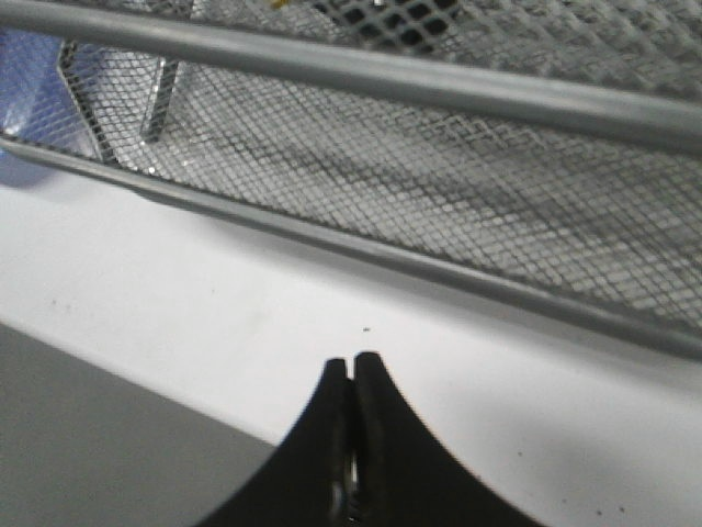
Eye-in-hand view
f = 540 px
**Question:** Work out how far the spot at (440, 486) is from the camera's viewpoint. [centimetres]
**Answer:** About 6.7 centimetres.

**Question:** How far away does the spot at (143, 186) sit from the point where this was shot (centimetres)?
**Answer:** 17.7 centimetres or so.

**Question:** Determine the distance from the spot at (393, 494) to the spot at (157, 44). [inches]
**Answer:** Close to 4.2 inches.

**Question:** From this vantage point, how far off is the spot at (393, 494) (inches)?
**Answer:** 2.6 inches.

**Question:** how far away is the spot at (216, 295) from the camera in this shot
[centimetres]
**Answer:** It's about 26.4 centimetres away.

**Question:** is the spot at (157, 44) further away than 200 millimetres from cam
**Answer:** No.

